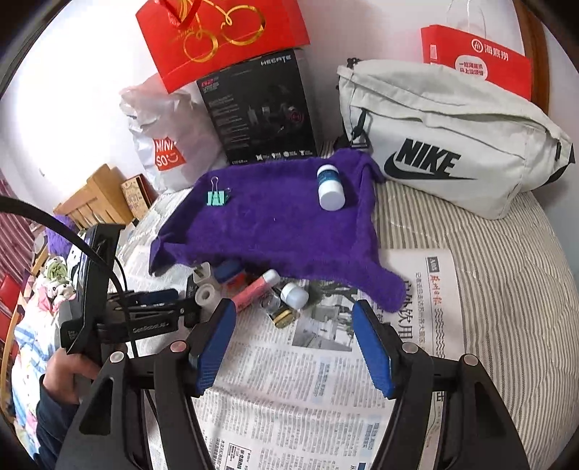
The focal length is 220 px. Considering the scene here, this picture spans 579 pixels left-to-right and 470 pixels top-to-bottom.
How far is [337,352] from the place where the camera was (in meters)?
0.193

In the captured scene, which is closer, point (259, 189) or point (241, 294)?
point (241, 294)

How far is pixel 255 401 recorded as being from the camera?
0.172 meters

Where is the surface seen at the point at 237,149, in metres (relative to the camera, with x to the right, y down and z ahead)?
(-0.127, -0.215, 0.454)

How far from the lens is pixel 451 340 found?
162mm

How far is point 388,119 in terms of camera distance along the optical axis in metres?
0.262

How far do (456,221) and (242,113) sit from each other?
0.426 m

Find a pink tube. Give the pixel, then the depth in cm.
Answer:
(253, 289), 23.6 cm

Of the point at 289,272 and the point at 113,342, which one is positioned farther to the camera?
the point at 289,272

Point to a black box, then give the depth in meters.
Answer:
(261,109), 0.370 meters

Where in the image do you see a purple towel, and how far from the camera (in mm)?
[275,224], 323 mm

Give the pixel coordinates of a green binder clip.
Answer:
(218, 197)

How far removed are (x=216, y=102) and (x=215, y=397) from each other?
0.493m

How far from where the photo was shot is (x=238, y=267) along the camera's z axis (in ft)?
0.826

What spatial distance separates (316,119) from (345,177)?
17.4cm

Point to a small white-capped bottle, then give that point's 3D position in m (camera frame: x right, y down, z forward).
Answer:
[294,295], at (0.000, 0.051, 0.224)

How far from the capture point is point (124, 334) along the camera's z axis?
5.56 inches

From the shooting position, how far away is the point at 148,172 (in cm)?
48.2

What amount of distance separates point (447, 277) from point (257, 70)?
43.5cm

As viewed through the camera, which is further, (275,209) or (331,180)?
(275,209)

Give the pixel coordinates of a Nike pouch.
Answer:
(452, 145)

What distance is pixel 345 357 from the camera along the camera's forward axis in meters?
0.187

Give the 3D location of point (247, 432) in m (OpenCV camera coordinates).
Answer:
(-0.044, 0.176, 0.151)
